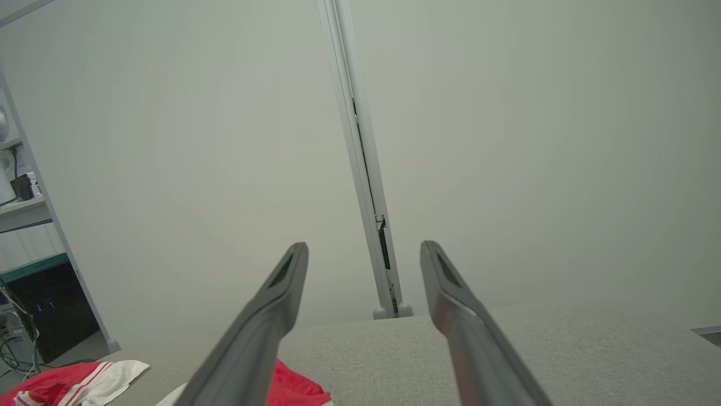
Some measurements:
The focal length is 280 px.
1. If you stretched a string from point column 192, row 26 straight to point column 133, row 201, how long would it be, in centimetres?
49.8 cm
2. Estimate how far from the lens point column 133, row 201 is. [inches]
30.1 in
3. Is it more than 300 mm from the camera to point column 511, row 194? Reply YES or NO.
YES
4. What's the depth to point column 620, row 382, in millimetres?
261 mm
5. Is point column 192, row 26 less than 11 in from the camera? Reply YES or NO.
NO
